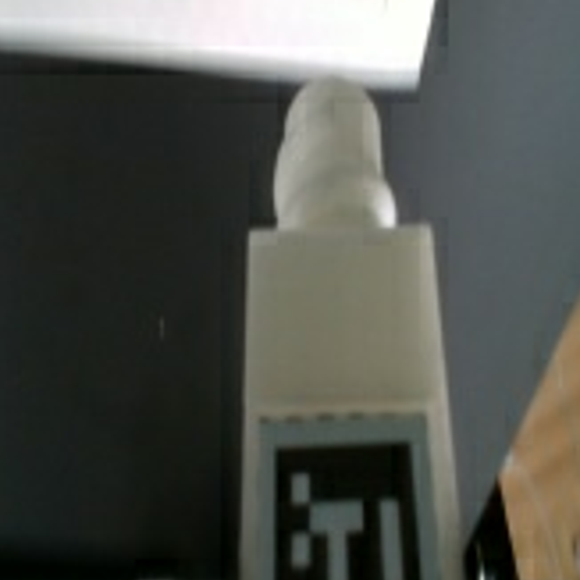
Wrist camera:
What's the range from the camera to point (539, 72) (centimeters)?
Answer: 28.8 centimetres
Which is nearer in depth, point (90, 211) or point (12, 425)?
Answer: point (90, 211)
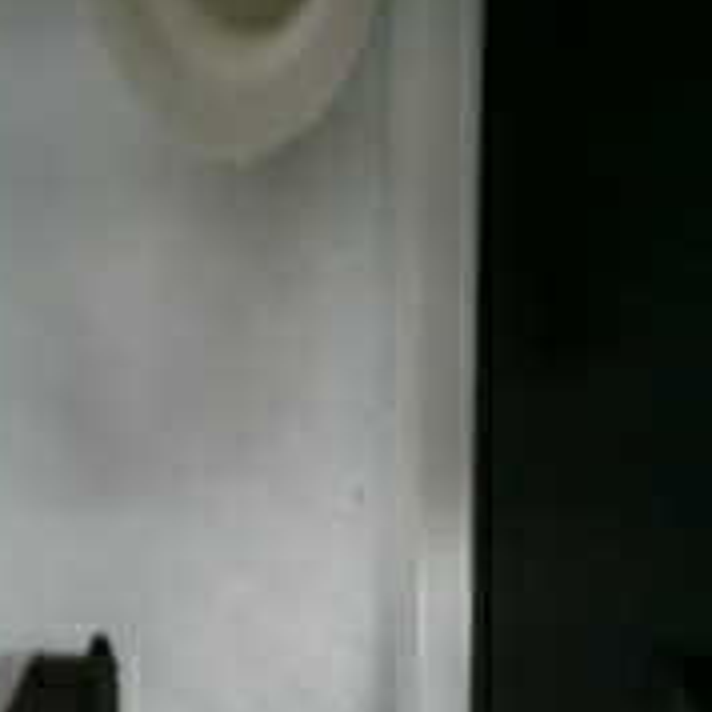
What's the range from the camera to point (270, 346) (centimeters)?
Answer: 10.8 centimetres
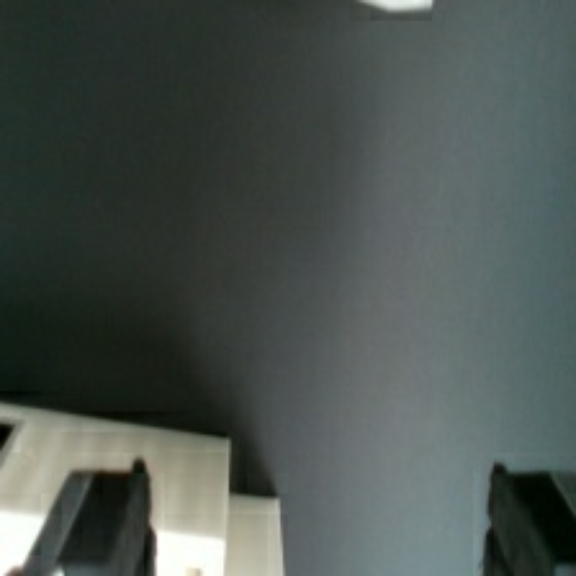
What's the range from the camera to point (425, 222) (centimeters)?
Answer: 14.5 centimetres
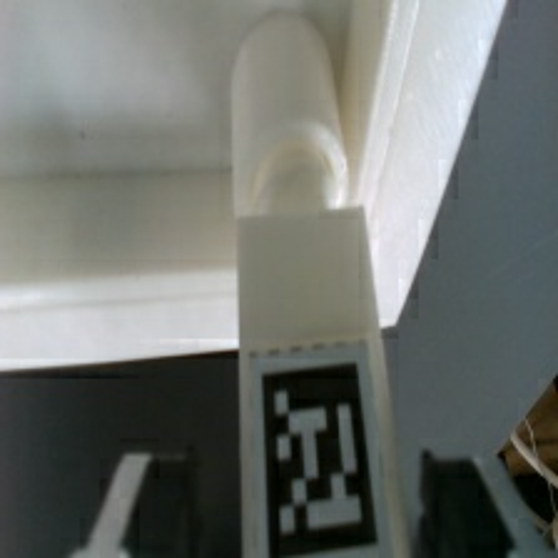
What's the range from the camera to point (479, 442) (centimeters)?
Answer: 30.4 centimetres
